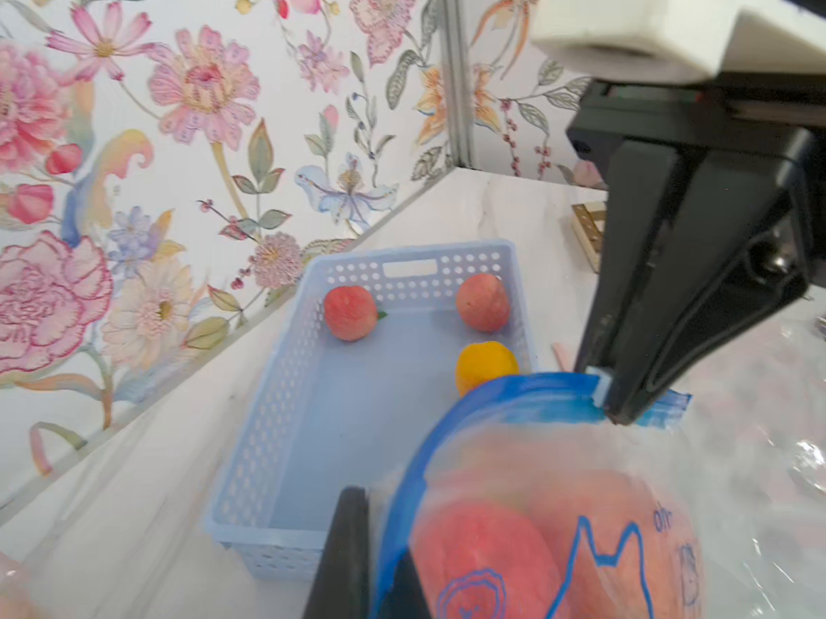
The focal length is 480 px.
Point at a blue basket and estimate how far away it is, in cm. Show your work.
Location: (350, 402)
Opposite edges: (203, 520), (505, 241)
Apparent size = sqrt((505 - 203)^2 + (520 - 241)^2) = 411 px
Actual size ≈ 39.5 cm
Distance from the camera = focal length * actual size / apparent size = 480 * 39.5 / 411 = 46.1 cm
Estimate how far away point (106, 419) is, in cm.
57.3
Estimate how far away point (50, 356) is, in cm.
52.3
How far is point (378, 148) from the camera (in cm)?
85.1
